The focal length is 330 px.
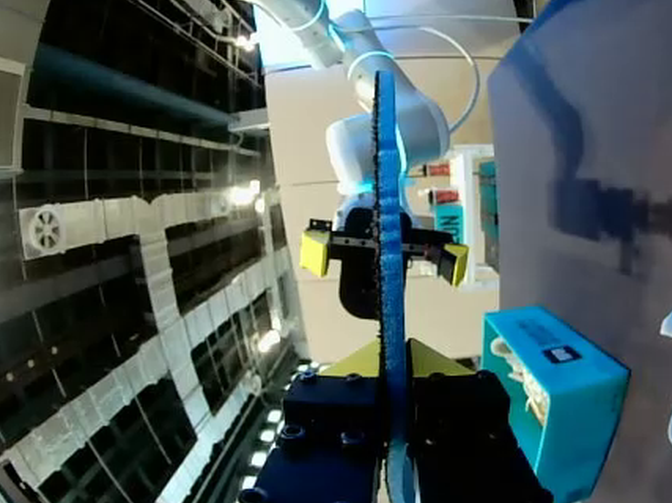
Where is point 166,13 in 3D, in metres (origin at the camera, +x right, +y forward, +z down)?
(-3.185, 4.083, -3.854)

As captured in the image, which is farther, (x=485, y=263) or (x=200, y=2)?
(x=200, y=2)

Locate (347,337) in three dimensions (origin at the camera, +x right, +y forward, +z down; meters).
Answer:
(0.076, 2.726, 0.717)

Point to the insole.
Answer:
(386,222)

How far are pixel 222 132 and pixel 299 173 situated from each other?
4889 millimetres

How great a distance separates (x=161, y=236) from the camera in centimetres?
503.5

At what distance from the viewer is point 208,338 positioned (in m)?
6.011

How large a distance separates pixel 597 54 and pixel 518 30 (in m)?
2.016

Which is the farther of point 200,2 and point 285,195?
point 200,2

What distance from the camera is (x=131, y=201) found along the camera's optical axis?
14.495 feet

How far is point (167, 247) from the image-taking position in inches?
205.62

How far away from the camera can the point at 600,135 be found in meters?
0.360

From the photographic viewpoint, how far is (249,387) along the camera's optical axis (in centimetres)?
709.0

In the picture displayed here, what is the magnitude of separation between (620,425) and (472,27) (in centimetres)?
231.0

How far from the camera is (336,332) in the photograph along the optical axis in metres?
2.718

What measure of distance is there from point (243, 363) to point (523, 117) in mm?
7414

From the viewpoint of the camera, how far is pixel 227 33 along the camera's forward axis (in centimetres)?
551.4
